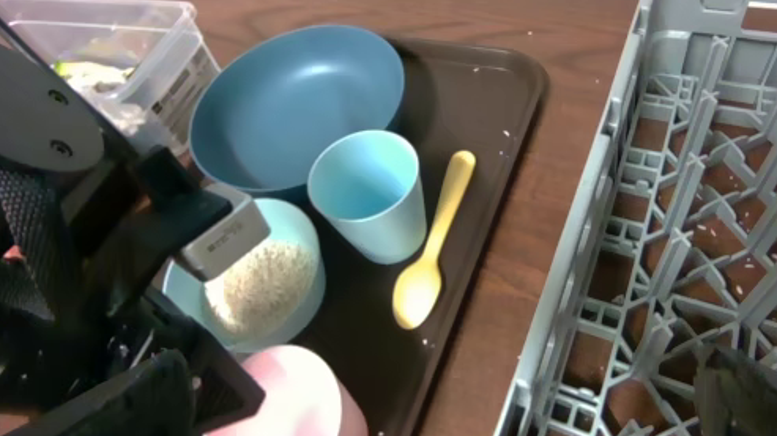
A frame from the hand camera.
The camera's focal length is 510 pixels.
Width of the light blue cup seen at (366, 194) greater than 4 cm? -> yes
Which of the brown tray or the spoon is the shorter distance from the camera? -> the spoon
